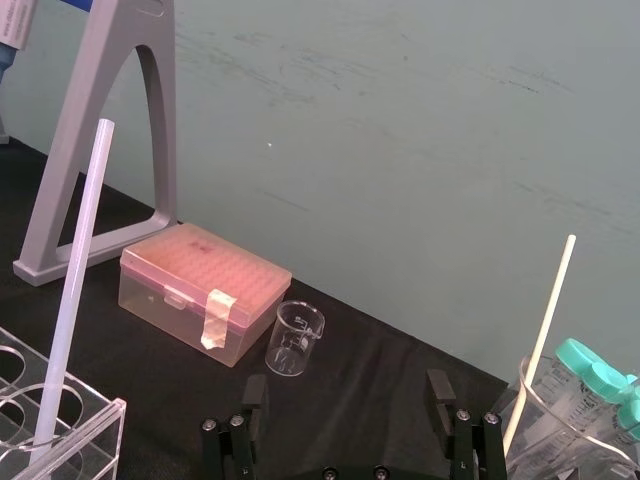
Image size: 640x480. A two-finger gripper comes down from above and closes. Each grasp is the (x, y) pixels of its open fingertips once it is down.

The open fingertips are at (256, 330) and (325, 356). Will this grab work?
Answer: No

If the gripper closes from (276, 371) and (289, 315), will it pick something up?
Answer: Yes

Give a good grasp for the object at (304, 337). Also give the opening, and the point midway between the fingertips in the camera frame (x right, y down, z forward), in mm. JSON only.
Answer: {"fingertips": [[259, 362], [324, 336]], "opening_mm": 71, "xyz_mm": [-24, 83, 320]}

